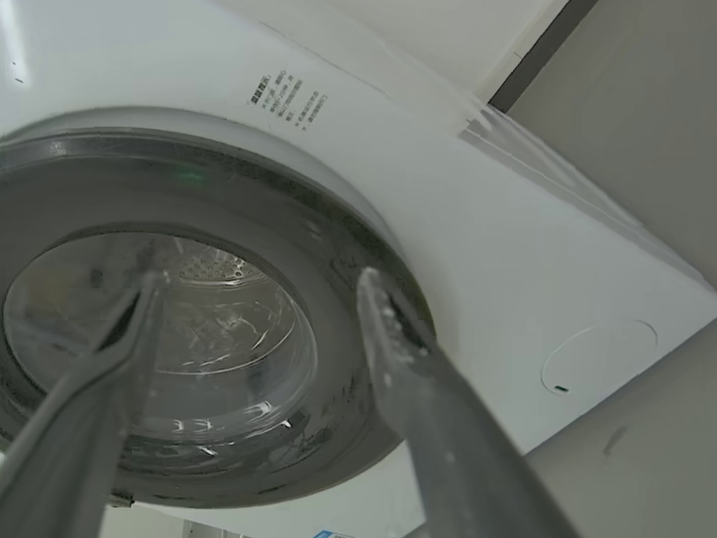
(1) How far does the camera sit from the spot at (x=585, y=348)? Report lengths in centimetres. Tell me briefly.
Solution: Looking through the camera, the spot at (x=585, y=348) is about 55.2 centimetres away.
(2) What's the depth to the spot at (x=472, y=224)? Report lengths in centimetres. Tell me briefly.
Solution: The range from the camera to the spot at (x=472, y=224) is 43.1 centimetres.
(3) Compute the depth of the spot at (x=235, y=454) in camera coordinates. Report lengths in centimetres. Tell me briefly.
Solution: The distance from the camera to the spot at (x=235, y=454) is 56.2 centimetres.
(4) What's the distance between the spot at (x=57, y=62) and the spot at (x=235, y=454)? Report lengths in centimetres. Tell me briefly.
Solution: A string stretched from the spot at (x=57, y=62) to the spot at (x=235, y=454) would measure 45.2 centimetres.
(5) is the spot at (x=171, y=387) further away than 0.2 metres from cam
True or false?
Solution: True.
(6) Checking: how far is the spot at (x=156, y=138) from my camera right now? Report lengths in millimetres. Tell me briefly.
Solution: Along the camera's viewing axis, the spot at (x=156, y=138) is 285 millimetres out.
